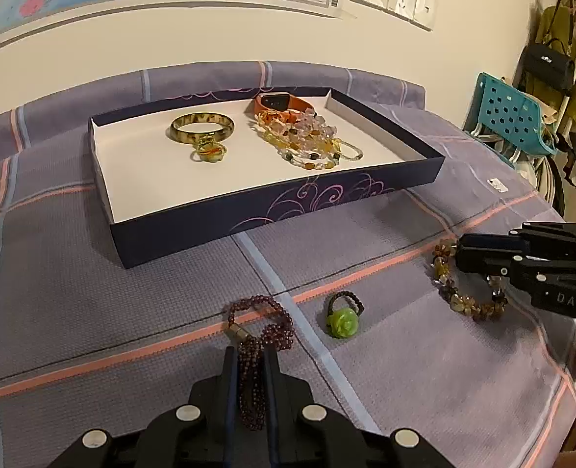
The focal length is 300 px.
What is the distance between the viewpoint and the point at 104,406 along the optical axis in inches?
3.55

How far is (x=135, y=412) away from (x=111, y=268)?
8.2 centimetres

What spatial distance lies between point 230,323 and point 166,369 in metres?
0.037

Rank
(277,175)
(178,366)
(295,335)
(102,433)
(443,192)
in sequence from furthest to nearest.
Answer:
1. (443,192)
2. (277,175)
3. (295,335)
4. (178,366)
5. (102,433)

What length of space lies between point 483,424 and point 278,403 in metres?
0.124

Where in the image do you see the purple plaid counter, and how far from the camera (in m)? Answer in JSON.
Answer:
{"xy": [51, 311], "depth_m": 0.115}

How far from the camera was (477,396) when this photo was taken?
0.124m

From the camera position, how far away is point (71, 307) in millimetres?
120

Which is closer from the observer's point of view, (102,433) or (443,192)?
(102,433)

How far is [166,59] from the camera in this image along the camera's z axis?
327mm

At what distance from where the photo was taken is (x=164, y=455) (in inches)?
2.03

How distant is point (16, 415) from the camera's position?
2.81 inches

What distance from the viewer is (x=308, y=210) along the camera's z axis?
0.672ft

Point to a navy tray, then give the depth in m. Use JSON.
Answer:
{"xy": [276, 218], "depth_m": 0.191}

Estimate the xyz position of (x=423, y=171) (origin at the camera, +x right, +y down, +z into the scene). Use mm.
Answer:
(129, -62, 262)

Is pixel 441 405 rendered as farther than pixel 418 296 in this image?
No

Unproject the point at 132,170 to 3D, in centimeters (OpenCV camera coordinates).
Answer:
(-12.1, -5.4, 21.4)

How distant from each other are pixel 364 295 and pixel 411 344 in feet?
0.125

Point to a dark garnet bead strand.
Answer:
[259,335]

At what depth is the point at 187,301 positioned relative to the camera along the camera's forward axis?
5.44 inches
